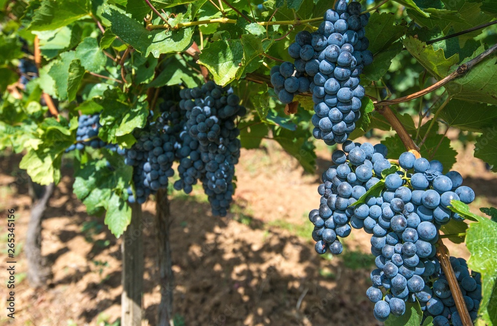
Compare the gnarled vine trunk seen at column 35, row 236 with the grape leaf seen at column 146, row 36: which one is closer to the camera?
The grape leaf, I think.
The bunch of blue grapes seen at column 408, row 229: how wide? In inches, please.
Maybe 3.5 in.
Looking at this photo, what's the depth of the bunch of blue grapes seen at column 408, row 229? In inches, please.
Its depth is about 16.4 in.
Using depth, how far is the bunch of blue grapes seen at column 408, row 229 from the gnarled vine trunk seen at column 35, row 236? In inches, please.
Somewhere around 51.3 in.
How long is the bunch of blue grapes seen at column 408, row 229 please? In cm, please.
Roughly 17.4 cm.
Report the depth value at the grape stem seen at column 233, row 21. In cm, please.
About 47.7 cm from the camera.
